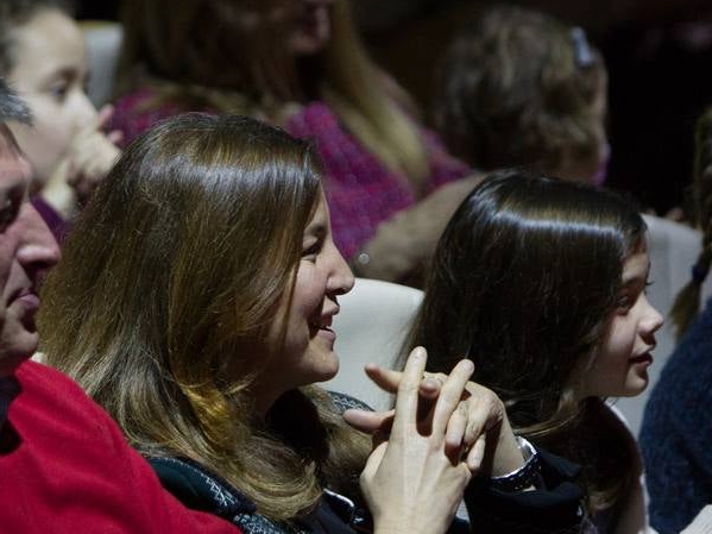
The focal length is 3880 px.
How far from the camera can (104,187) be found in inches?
155

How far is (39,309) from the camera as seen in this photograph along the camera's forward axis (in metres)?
3.90

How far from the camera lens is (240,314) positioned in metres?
3.76

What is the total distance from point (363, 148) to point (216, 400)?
2420mm

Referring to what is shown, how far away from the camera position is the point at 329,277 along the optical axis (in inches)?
154

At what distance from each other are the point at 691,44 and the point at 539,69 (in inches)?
46.8

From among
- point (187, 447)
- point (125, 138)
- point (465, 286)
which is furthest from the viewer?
point (125, 138)

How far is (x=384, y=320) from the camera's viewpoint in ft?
14.9

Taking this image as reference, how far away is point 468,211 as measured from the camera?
446 centimetres

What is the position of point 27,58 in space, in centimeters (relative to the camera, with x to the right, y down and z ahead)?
(-49, -31, 576)

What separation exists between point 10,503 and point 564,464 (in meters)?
0.93

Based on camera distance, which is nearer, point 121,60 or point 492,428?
point 492,428

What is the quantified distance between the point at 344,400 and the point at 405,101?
259 cm

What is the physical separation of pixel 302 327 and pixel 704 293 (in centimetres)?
161

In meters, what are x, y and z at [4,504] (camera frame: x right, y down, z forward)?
(-0.30, 0.20, 3.27)

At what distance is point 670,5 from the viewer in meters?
7.75

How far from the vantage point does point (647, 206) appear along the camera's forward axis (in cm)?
610

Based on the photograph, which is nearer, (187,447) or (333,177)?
(187,447)

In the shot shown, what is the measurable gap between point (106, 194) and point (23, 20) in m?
1.93

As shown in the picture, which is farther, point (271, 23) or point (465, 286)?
point (271, 23)

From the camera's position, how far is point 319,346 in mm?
3898

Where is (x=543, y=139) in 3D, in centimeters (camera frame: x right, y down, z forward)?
(32, -21, 651)

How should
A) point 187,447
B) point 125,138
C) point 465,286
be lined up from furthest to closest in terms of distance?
point 125,138
point 465,286
point 187,447
